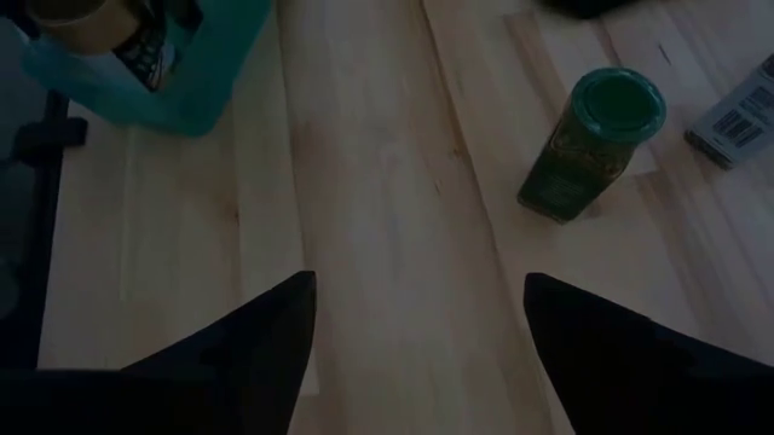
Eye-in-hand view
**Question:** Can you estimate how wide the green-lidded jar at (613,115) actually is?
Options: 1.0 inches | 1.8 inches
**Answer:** 1.8 inches

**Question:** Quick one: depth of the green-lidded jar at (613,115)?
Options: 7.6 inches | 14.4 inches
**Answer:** 7.6 inches

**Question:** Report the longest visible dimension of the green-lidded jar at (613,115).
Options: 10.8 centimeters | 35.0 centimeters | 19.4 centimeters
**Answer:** 10.8 centimeters

